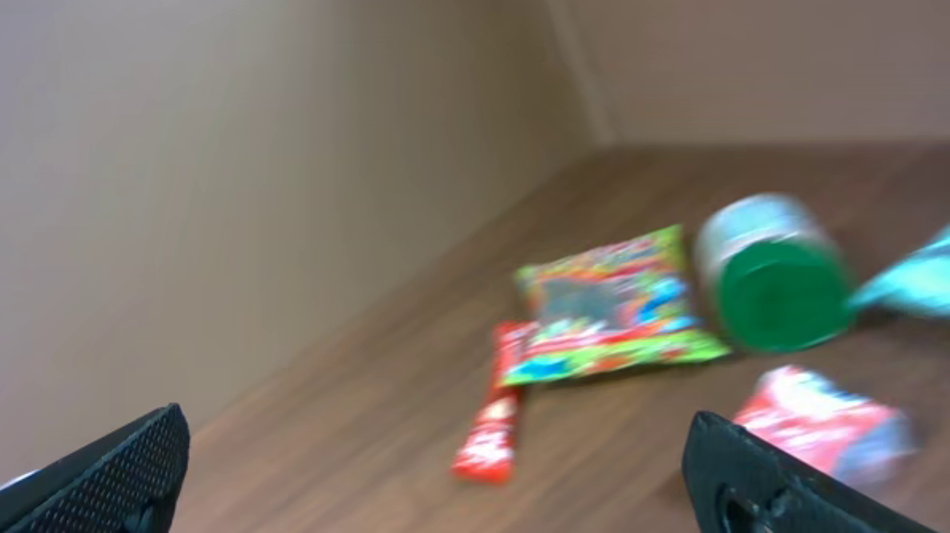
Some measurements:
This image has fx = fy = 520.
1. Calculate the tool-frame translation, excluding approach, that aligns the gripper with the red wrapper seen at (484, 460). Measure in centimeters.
Right 3.1 cm, then down 19.7 cm.
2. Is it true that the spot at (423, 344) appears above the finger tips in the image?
Yes.
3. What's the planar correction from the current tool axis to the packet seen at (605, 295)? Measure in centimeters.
Right 12.8 cm, then down 12.8 cm.
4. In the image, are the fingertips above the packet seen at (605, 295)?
No.
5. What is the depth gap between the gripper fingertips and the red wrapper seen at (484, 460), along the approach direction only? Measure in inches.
Around 6.9 in.
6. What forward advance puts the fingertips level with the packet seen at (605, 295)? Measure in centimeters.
Around 27.3 cm.
